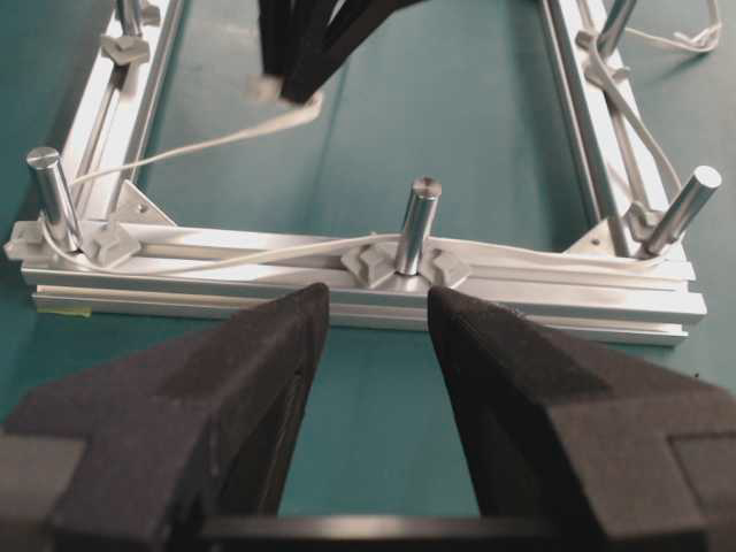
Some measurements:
What distance is the corner pin located at (52, 196) from the camera at? Measure in mm.
286 mm
is the spot at pixel (39, 461) nearer to camera compared to the spot at pixel (154, 188)
Yes or no?
Yes
How far does the camera sit from the spot at pixel (144, 176)? Measure in mm.
376 mm
